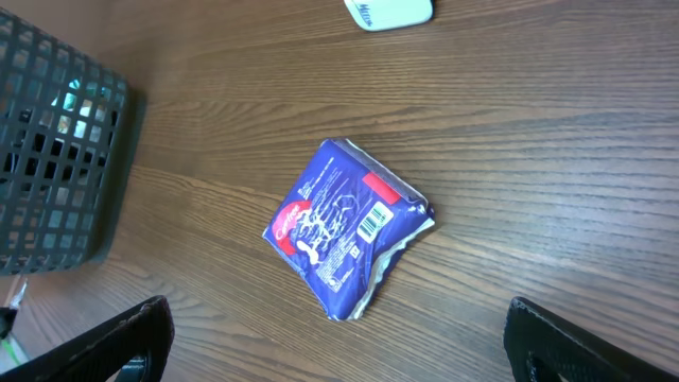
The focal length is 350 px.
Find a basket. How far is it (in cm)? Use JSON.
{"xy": [69, 122], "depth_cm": 53.4}
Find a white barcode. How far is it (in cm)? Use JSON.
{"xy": [380, 215], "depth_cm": 28.8}
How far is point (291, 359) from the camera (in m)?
0.374
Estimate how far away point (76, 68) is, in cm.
53.7
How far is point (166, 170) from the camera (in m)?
0.572
